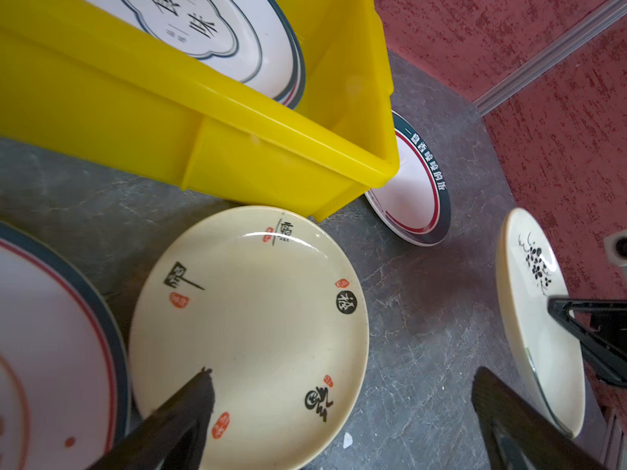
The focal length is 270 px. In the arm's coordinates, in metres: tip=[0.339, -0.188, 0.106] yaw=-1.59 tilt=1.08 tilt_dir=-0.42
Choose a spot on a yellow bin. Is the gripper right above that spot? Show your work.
Yellow bin: pixel (80, 87)
Going straight down, the gripper lands at: (249, 385)
Offset right in the image ≈ -0.105 m
Offset up in the image ≈ 0.099 m
Image right, in the arm's axes = (cos(yaw), sin(yaw)) = (cos(-1.59), sin(-1.59)) = (-0.019, -1.000)
Image up, in the arm's axes = (-sin(yaw), cos(yaw)) = (1.000, -0.019)
Move = offset right × image right + offset up × image up = -0.105 × (-0.019, -1.000) + 0.099 × (1.000, -0.019) = (0.101, 0.103) m
New position = tip + move = (0.339, -0.188) + (0.101, 0.103) = (0.440, -0.085) m
Length of the move = √(0.101² + 0.103²) = 0.144 m
Lined up (within 0.02 m)? 0.144 ≥ 0.02, so no
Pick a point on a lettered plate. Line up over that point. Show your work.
Lettered plate: pixel (49, 380)
Going straight down, the gripper lands at: (249, 385)
Offset right in the image ≈ -0.087 m
Offset up in the image ≈ 0.002 m
Image right, in the arm's axes = (cos(yaw), sin(yaw)) = (cos(-1.59), sin(-1.59)) = (-0.019, -1.000)
Image up, in the arm's axes = (-sin(yaw), cos(yaw)) = (1.000, -0.019)
Move = offset right × image right + offset up × image up = -0.087 × (-0.019, -1.000) + 0.002 × (1.000, -0.019) = (0.004, 0.087) m
New position = tip + move = (0.339, -0.188) + (0.004, 0.087) = (0.343, -0.101) m
Length of the move = √(0.004² + 0.087²) = 0.087 m
Lined up before the move (within 0.02 m)? 0.087 ≥ 0.02, so no
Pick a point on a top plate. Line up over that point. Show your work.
Top plate: pixel (250, 304)
Going straight down, the gripper lands at: (249, 385)
Offset right in the image ≈ -0.006 m
Offset up in the image ≈ 0.045 m
Image right, in the arm's axes = (cos(yaw), sin(yaw)) = (cos(-1.59), sin(-1.59)) = (-0.019, -1.000)
Image up, in the arm's axes = (-sin(yaw), cos(yaw)) = (1.000, -0.019)
Move = offset right × image right + offset up × image up = -0.006 × (-0.019, -1.000) + 0.045 × (1.000, -0.019) = (0.045, 0.005) m
New position = tip + move = (0.339, -0.188) + (0.045, 0.005) = (0.384, -0.183) m
Length of the move = √(0.045² + 0.005²) = 0.045 m
Lined up before the move (within 0.02 m)? 0.045 ≥ 0.02, so no
